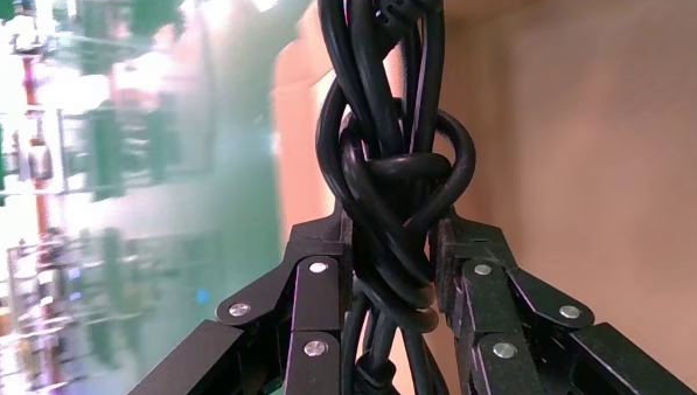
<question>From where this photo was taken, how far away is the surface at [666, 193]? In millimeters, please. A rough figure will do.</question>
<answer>212 mm.</answer>
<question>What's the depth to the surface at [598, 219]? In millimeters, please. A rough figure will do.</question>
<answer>236 mm.</answer>
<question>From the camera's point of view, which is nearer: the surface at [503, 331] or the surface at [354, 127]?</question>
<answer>The surface at [503, 331].</answer>
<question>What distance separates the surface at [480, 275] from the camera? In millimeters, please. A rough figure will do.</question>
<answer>120 mm.</answer>
